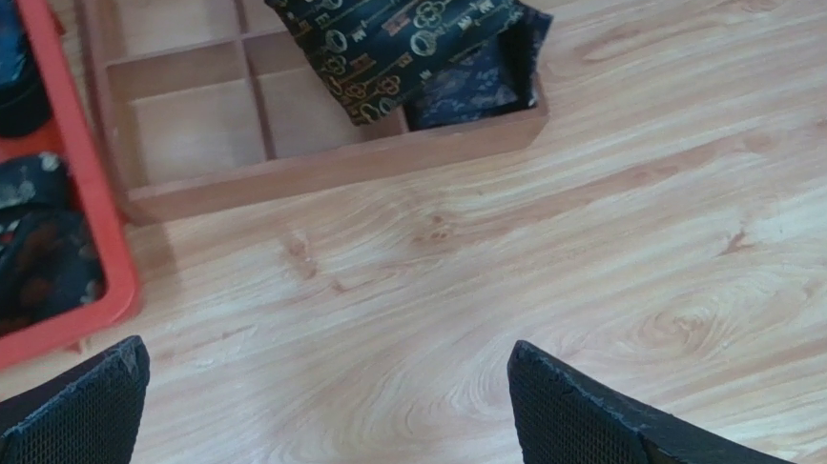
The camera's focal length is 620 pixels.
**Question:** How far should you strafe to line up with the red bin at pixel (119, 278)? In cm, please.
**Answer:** left: 10.8 cm

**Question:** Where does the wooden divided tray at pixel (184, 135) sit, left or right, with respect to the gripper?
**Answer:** left

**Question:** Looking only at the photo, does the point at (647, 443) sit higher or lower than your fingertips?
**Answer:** lower

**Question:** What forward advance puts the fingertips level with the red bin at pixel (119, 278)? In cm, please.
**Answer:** 11.8 cm

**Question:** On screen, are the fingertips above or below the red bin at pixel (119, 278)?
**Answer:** below

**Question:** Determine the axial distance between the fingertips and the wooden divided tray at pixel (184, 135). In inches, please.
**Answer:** 10.0 in

